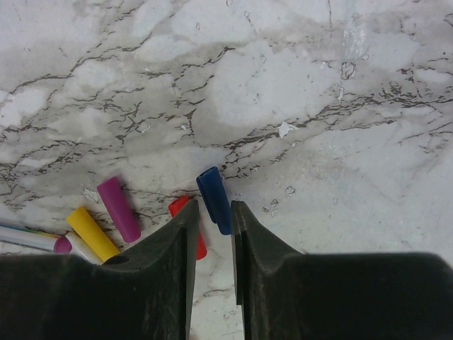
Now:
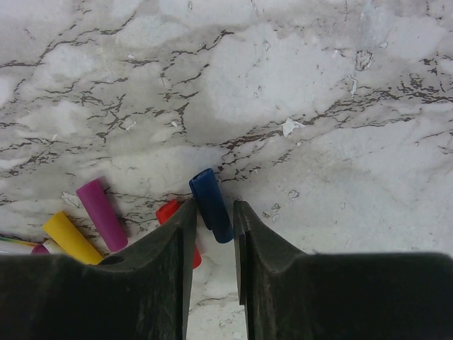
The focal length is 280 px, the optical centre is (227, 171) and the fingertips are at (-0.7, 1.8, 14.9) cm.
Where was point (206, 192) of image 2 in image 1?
[212, 189]
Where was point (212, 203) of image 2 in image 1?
[217, 198]
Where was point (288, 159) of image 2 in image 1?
[284, 158]
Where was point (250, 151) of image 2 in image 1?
[251, 151]
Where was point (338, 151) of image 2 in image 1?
[329, 150]
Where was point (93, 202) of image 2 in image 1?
[111, 198]
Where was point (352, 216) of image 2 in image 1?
[345, 211]
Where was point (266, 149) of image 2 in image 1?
[264, 149]
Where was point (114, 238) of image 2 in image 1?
[129, 231]
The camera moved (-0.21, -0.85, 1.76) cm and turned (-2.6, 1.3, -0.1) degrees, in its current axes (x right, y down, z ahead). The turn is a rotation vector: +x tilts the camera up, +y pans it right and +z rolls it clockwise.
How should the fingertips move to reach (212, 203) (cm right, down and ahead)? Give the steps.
Same point in image 1: (217, 198)
Lens distortion: small
Corrected for the turn = (217, 198) rotated by (2.6, -1.3, 0.1) degrees = (211, 185)
Disparity in y = 185 − 203 = -18 px
Pixels from centre = 185 − 171 = 14 px
Depth = (focal length × move down − pixels from centre × move ahead) / disparity = (280 × (-0.85) − 14 × 1.76) / (-18) = (-238 − 24.64) / (-18) = -262.64 / (-18) = 14.6 cm
Right of the camera = (x − centre x) × depth / focal length = (212 − 227) × 14.6 / 280 = -0.8 cm
Down from the camera = (y − centre y) × depth / focal length = (203 − 171) × 14.6 / 280 = 1.7 cm
Offset = (right, down, depth) − fingertips = (-0.8, 1.7, 14.6) − (-0.7, 1.8, 14.9) = (-0.1, -0.1, -0.3) cm
Would the fingertips close on that exact spot? yes
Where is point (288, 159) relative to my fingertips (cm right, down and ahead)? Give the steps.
Same point in image 1: (284, 158)
Lens distortion: small
Corrected for the turn = (284, 158) rotated by (2.6, -1.3, 0.1) degrees = (278, 145)
Disparity in y = 145 − 159 = -14 px
Pixels from centre = 145 − 171 = -26 px
Depth = (focal length × move down − pixels from centre × move ahead) / disparity = (280 × (-0.85) − (-26) × 1.76) / (-14) = (-238 − (-45.76)) / (-14) = -192.24 / (-14) = 13.7 cm
Right of the camera = (x − centre x) × depth / focal length = (288 − 227) × 13.7 / 280 = 3.0 cm
Down from the camera = (y − centre y) × depth / focal length = (159 − 171) × 13.7 / 280 = -0.6 cm
Offset = (right, down, depth) − fingertips = (3.0, -0.6, 13.7) − (-0.7, 1.8, 14.9) = (3.7, -2.4, -1.2) cm
Would the fingertips close on that exact spot? no
